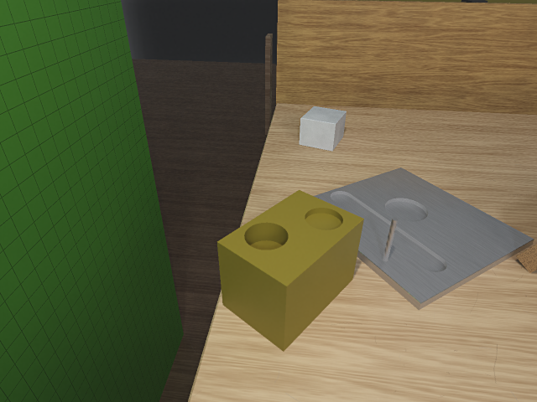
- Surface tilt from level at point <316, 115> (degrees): 0
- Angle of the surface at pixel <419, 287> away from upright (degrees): 90
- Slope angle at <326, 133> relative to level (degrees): 90
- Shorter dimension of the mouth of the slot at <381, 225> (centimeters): 2.9
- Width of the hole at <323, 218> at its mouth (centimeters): 3.3
